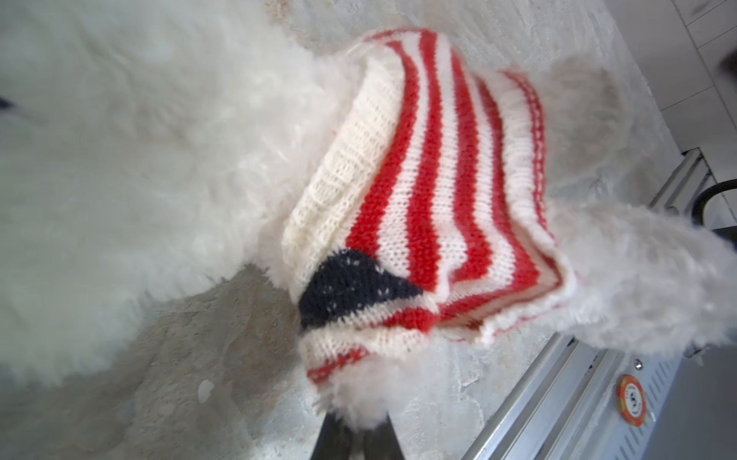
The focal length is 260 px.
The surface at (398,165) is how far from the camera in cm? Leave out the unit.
8
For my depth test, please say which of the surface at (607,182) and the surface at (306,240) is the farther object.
surface at (607,182)
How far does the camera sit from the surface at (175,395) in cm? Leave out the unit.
12
